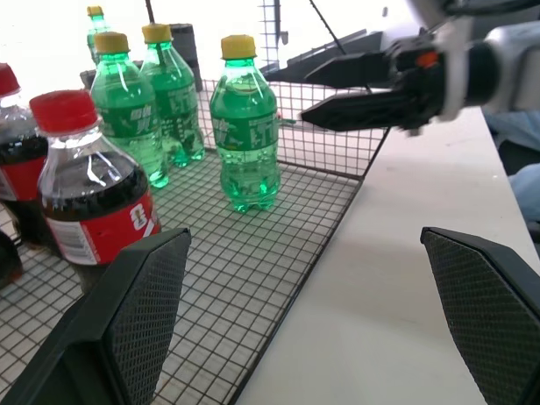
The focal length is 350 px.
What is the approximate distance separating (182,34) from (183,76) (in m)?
0.27

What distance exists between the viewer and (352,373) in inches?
8.17

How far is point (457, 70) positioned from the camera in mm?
226

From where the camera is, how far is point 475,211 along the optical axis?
33.7 centimetres

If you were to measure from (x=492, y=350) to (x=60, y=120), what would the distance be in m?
0.20

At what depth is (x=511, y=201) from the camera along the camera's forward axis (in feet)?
1.15

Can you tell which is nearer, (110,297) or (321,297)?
(110,297)

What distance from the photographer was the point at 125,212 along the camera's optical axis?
0.658 ft

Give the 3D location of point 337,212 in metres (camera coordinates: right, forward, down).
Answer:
(0.068, 0.346, 0.010)

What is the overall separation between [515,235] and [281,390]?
0.25m

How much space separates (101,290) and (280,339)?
18.5 centimetres

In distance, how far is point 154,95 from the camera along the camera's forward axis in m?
0.34

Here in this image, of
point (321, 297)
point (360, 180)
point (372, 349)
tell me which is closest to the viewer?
point (372, 349)

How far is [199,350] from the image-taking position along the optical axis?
227 millimetres

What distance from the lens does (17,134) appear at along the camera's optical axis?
25.0 centimetres

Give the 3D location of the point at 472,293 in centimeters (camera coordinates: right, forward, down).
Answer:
(4.5, 7.6, 2.0)

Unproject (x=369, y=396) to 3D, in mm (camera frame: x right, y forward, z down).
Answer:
(57, 195, 112)

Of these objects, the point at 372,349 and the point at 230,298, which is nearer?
the point at 372,349

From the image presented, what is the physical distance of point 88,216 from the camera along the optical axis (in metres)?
0.19

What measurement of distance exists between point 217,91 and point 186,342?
0.675 feet

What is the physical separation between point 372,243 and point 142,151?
0.24m

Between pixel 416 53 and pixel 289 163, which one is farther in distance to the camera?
pixel 289 163

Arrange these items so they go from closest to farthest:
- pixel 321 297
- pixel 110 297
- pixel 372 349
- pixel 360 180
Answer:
pixel 110 297, pixel 372 349, pixel 321 297, pixel 360 180
